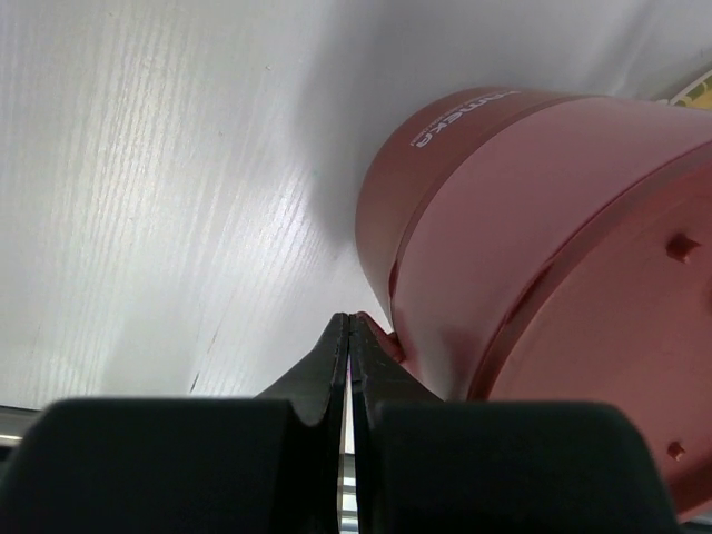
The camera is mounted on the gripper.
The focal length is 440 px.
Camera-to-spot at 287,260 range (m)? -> 0.257 m
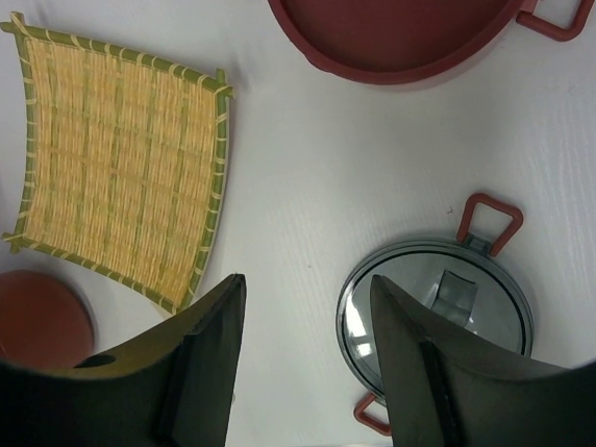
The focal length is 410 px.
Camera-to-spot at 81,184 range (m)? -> 0.391 m
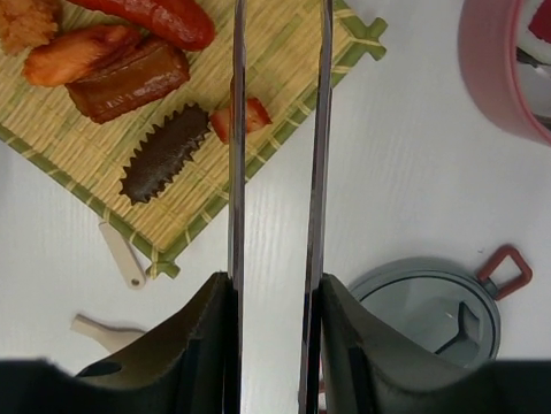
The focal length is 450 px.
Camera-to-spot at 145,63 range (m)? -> 0.275 m
